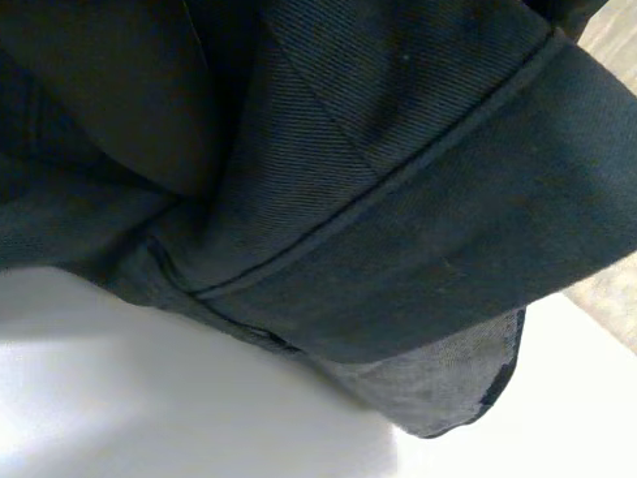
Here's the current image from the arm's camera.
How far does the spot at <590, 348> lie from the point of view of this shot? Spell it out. forty-two centimetres
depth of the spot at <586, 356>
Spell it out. forty centimetres
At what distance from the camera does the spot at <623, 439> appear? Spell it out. thirty centimetres
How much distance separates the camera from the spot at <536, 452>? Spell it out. twenty-two centimetres
